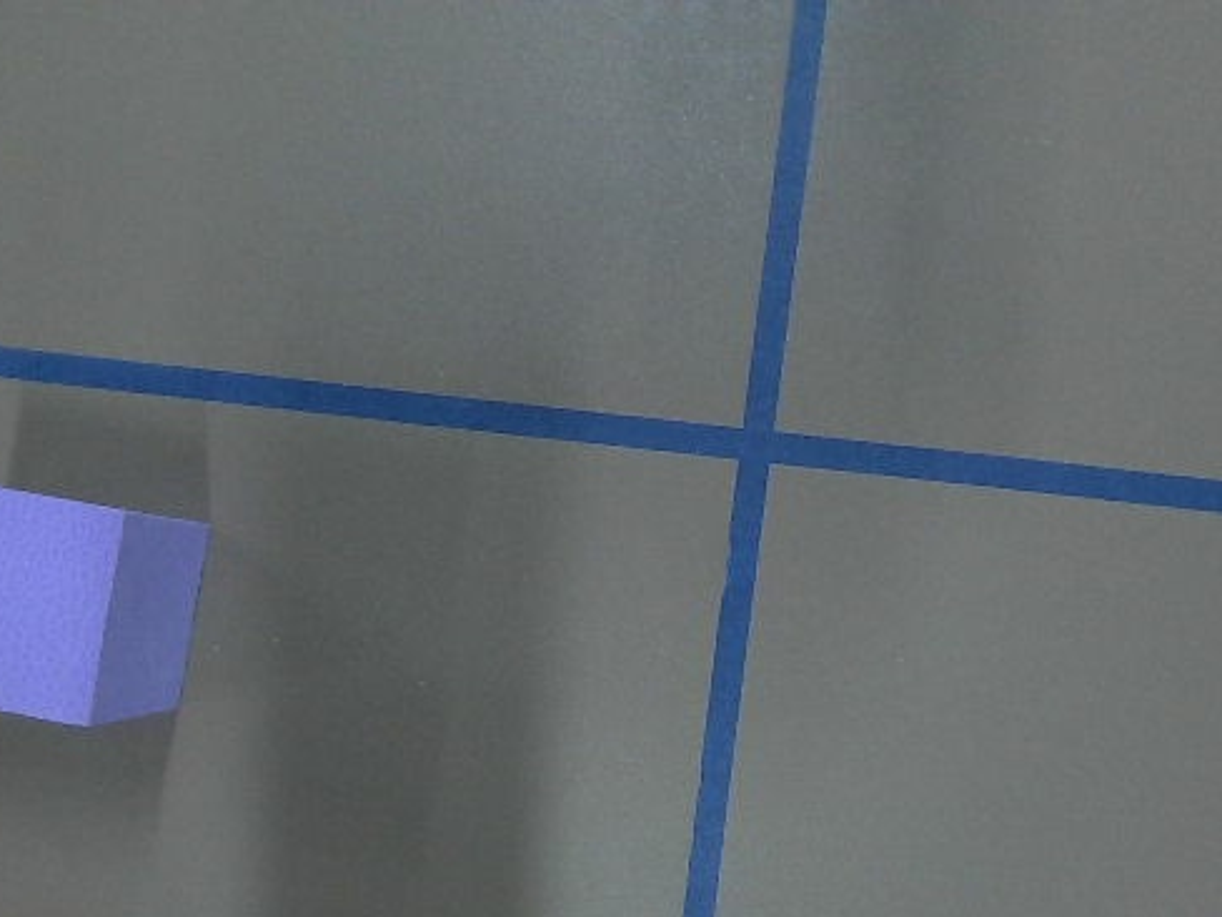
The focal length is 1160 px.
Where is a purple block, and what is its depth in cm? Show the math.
Location: (43, 607)
Edge pixels: (25, 716), (64, 499)
Size in pixels = √((64 − 25)² + (716 − 499)²) = 220 px
Real size ≈ 6.1 cm
Depth = focal length × real size ÷ size in pixels = 1160 × 6.1 ÷ 220 = 32.2 cm
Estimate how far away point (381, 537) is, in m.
0.373
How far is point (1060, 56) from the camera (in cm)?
36.1
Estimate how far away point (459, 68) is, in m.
0.370
